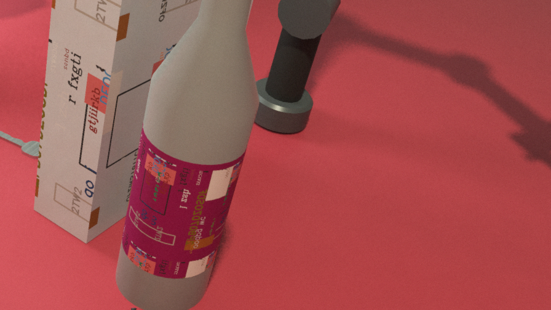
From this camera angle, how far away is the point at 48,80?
551mm

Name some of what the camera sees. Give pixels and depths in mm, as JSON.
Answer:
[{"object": "key", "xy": [25, 147], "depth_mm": 687}]

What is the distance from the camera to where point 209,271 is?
574 millimetres

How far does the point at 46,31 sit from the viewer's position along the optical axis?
884mm

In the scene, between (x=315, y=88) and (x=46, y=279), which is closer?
(x=46, y=279)

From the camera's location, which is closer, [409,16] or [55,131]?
[55,131]

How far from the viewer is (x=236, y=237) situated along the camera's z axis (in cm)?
66.5

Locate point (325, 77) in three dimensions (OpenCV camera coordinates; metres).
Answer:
(0.068, -0.105, 0.975)

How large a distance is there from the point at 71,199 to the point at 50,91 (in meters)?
0.095

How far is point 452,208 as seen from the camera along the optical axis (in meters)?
0.795

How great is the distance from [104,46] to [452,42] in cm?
81.4

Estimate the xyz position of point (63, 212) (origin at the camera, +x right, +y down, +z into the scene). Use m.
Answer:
(-0.179, 0.049, 0.607)

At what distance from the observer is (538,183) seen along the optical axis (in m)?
0.889

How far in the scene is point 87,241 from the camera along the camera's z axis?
0.609m

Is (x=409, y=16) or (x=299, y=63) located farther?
(x=409, y=16)

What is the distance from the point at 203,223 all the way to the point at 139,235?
0.051 m

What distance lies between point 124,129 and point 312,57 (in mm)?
293

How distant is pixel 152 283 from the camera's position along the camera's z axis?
0.551 m
